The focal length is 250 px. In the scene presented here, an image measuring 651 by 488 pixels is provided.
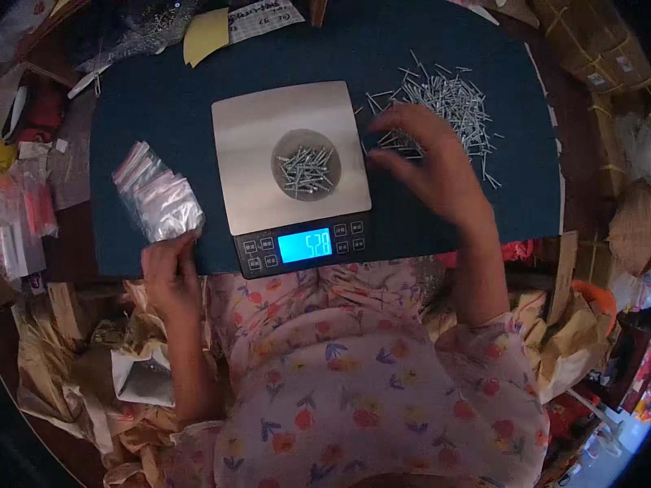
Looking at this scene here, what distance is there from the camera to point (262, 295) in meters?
0.369

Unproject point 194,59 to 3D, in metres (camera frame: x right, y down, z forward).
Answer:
(-0.175, -0.254, 0.236)

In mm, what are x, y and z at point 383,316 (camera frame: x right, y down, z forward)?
(87, 108, 355)

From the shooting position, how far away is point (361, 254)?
0.306 m

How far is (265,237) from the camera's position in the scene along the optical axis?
0.918 feet

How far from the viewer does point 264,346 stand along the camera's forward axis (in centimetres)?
33.4

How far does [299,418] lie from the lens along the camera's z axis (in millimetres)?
206

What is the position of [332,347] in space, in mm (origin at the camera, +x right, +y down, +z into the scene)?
(9, 129, 293)

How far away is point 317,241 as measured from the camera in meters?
0.294

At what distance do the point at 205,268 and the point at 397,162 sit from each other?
26.3 cm

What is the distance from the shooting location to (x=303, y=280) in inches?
16.39

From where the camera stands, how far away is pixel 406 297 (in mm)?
381

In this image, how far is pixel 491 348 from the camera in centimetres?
23.0
